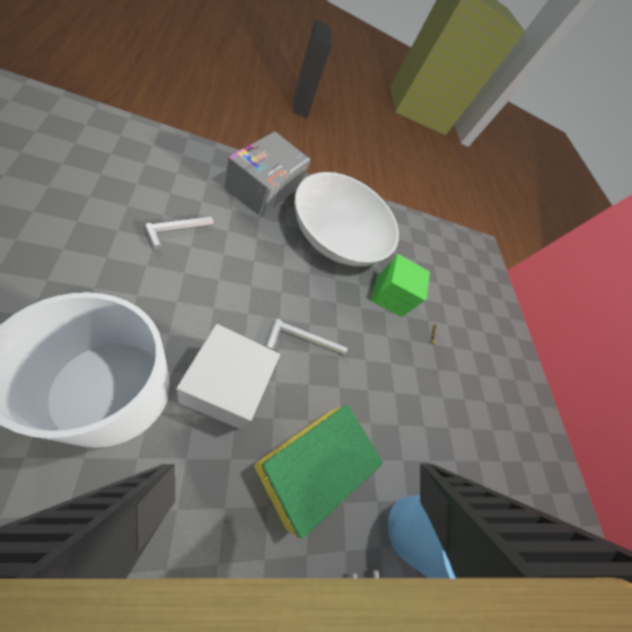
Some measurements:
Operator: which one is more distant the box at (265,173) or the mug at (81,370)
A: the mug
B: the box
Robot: B
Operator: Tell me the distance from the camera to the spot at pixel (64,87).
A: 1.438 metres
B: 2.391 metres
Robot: A
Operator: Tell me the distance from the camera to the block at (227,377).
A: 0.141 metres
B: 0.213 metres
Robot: B
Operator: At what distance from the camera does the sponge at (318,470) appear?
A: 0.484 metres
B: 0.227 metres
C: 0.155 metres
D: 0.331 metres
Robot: B
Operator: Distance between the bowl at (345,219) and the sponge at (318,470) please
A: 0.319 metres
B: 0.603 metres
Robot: A
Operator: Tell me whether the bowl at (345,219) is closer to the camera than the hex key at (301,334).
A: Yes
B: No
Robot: B
